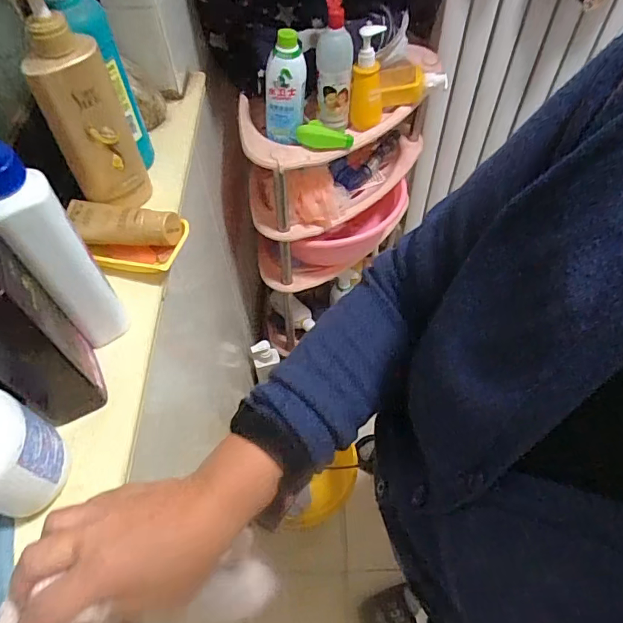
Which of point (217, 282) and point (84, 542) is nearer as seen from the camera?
point (84, 542)

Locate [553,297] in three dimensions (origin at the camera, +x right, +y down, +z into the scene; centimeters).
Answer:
(11.3, -0.7, 22.1)

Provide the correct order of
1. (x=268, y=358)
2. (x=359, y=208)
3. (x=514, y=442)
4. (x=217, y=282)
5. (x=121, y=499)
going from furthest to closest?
(x=268, y=358)
(x=217, y=282)
(x=359, y=208)
(x=121, y=499)
(x=514, y=442)

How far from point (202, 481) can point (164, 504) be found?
0.03 m

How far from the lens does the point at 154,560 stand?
302 mm

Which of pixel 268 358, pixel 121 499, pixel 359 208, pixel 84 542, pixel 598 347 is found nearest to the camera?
pixel 598 347

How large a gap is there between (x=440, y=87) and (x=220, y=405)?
91.2 centimetres

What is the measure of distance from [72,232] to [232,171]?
642 mm

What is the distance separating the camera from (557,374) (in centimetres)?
22.2

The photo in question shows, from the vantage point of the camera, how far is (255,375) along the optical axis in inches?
52.14

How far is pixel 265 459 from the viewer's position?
0.33 meters

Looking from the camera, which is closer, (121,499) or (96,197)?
(121,499)

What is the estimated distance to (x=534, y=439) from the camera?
9.03 inches

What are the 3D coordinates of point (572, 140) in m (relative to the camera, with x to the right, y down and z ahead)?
(0.123, -0.081, 0.224)

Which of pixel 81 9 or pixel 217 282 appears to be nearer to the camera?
pixel 81 9

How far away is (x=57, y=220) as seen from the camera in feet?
1.13

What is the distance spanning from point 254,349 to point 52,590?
98.7 cm

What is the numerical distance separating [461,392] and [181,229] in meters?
0.36

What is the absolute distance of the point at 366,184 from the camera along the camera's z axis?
103.1 cm

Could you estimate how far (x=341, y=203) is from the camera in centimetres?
96.9

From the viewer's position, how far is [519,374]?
23.9cm

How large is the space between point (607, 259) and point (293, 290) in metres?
0.93

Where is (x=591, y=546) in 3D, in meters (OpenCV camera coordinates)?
(0.124, 0.104, 0.210)
